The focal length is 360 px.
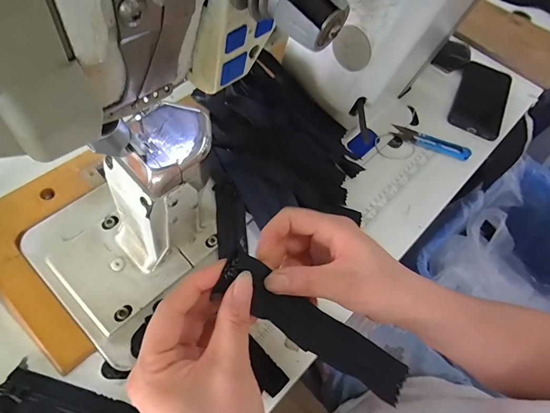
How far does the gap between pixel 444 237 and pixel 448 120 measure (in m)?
0.235

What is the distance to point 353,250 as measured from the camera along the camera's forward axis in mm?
258

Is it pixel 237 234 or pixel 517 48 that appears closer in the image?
pixel 237 234

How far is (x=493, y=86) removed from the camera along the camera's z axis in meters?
0.646

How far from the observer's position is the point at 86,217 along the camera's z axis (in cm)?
38.7

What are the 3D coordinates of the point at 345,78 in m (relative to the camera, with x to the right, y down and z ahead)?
(0.081, -0.147, 0.408)

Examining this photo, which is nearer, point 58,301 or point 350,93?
point 58,301

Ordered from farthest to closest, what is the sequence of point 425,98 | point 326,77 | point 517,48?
point 517,48, point 425,98, point 326,77

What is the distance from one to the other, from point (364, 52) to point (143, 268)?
31.8cm

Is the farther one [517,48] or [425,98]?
[517,48]

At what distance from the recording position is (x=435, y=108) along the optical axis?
1.925 ft

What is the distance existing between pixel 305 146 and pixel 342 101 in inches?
2.91

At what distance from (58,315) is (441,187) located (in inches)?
19.07

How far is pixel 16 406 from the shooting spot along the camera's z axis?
0.309 metres

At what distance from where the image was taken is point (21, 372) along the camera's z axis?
0.328 m

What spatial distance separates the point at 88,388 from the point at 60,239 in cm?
14.8

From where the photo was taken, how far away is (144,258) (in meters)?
0.366

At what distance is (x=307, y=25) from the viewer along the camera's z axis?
11.6cm

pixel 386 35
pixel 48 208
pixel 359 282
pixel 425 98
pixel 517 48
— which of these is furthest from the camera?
pixel 517 48

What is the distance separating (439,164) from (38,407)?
545 mm

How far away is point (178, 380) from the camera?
0.646 feet

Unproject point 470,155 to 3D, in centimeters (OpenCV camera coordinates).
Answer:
(28.9, -7.5, 52.7)

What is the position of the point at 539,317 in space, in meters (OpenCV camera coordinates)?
(0.263, 0.110, 0.355)
